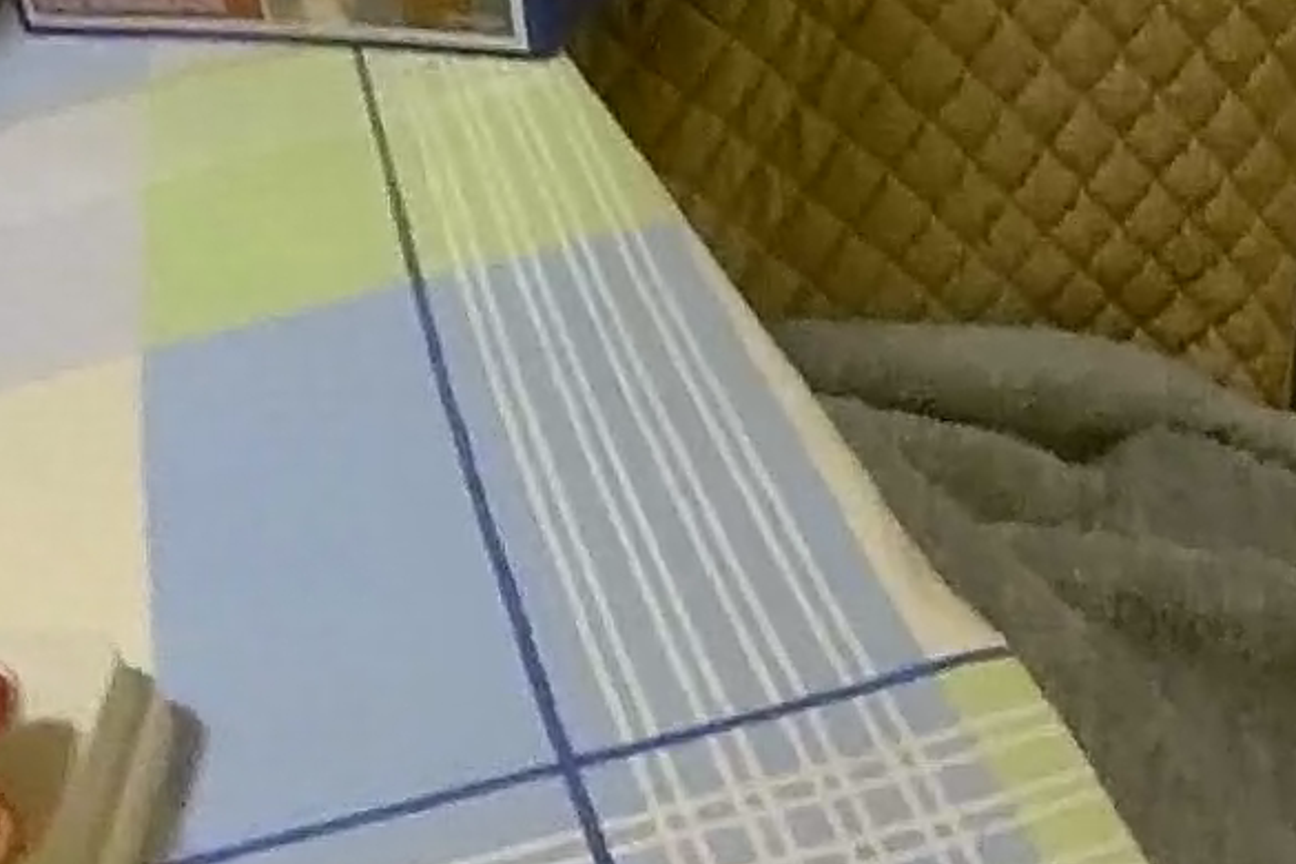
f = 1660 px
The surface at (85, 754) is 1 in above the work surface.
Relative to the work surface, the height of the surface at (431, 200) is 0 in.
